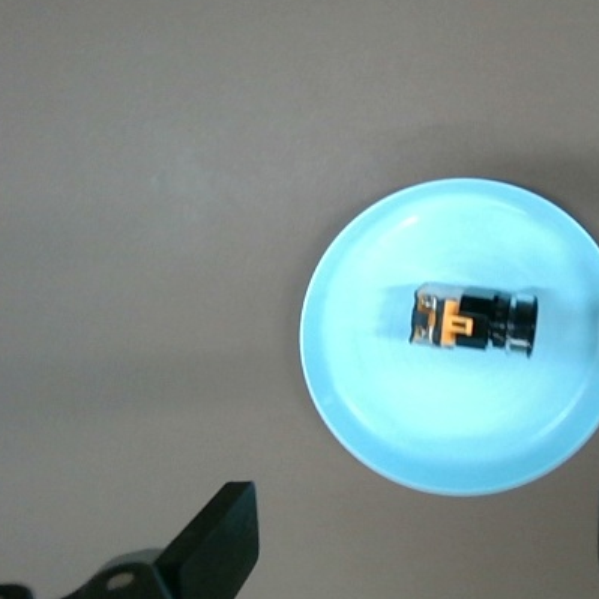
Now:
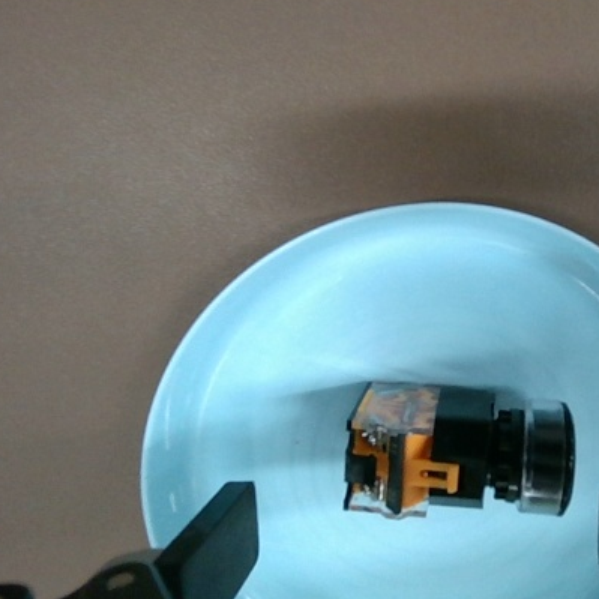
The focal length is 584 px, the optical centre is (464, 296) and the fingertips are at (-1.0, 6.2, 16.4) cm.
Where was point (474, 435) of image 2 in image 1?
[482, 305]
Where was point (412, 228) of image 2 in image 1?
[455, 194]
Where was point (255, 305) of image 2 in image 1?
[367, 232]
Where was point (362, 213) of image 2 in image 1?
[428, 183]
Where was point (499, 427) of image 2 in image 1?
[496, 305]
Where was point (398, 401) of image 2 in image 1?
[442, 286]
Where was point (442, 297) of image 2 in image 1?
[470, 236]
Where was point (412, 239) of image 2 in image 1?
[454, 200]
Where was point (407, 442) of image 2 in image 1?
[446, 304]
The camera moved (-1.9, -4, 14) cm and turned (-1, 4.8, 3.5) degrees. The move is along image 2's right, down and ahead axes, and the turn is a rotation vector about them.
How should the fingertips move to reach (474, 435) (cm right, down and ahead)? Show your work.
Same point in image 1: (482, 305)
Lens distortion: small
With the camera's turn undone = (482, 305) rotated by (1, -4.8, -3.5) degrees = (433, 295)
Parallax in y = 295 − 435 = -140 px
Pixels from centre = 295 − 296 = -1 px
Depth = (focal length × move down − pixels from centre × move ahead) / parallax = (584 × (-4) − (-1) × 14) / (-140) = (-2336 − (-14)) / (-140) = -2322 / (-140) = 16.6 cm
Right of the camera = (x − centre x) × depth / focal length = (474 − 464) × 16.6 / 584 = 0.3 cm
Down from the camera = (y − centre y) × depth / focal length = (435 − 296) × 16.6 / 584 = 4.0 cm
From the fingertips = (right, down, depth) − fingertips = (0.3, 4.0, 16.6) − (-1.0, 6.2, 16.4) = (1.3, -2.2, 0.2) cm
Between the fingers? no
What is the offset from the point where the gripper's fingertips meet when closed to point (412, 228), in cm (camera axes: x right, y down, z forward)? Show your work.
Same point in image 1: (455, 194)
Lens distortion: small
With the camera's turn undone = (455, 194) rotated by (1, -4.8, -3.5) degrees = (399, 185)
Parallax in y = 185 − 228 = -43 px
Pixels from centre = 185 − 296 = -111 px
Depth = (focal length × move down − pixels from centre × move ahead) / parallax = (584 × (-4) − (-111) × 14) / (-43) = (-2336 − (-1554)) / (-43) = -782 / (-43) = 18.2 cm
Right of the camera = (x − centre x) × depth / focal length = (412 − 464) × 18.2 / 584 = -1.6 cm
Down from the camera = (y − centre y) × depth / focal length = (228 − 296) × 18.2 / 584 = -2.1 cm
From the fingertips = (right, down, depth) − fingertips = (-1.6, -2.1, 18.2) − (-1.0, 6.2, 16.4) = (-0.6, -8.3, 1.8) cm
Between the fingers? no
